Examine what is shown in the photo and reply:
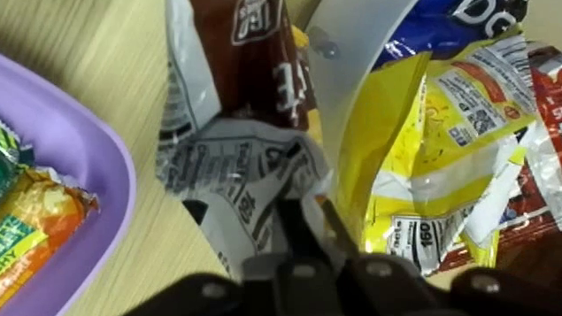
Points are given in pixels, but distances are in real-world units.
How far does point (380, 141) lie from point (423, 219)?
0.04 m

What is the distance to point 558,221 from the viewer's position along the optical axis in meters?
0.36

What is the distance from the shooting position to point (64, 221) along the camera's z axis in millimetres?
308

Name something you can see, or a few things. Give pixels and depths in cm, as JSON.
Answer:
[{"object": "bag", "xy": [234, 65], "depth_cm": 16.4}]

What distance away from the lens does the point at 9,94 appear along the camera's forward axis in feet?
0.94

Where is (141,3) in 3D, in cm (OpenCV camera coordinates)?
(-6.7, -7.4, 30.6)

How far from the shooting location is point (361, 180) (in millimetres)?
297

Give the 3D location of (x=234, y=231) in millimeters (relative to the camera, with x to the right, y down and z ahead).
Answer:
(-12, 19, 165)

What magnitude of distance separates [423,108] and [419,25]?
0.230 feet

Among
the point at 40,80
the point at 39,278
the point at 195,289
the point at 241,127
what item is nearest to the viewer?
the point at 195,289

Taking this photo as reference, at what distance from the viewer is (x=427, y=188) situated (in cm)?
31.2

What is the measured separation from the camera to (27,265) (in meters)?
0.31

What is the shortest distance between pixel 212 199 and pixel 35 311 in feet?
0.74

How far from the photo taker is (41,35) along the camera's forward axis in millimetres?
284

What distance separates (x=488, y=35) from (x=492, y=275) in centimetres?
26.4

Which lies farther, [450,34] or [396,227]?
[450,34]

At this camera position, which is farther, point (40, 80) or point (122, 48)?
point (122, 48)

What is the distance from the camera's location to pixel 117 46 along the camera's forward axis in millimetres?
311
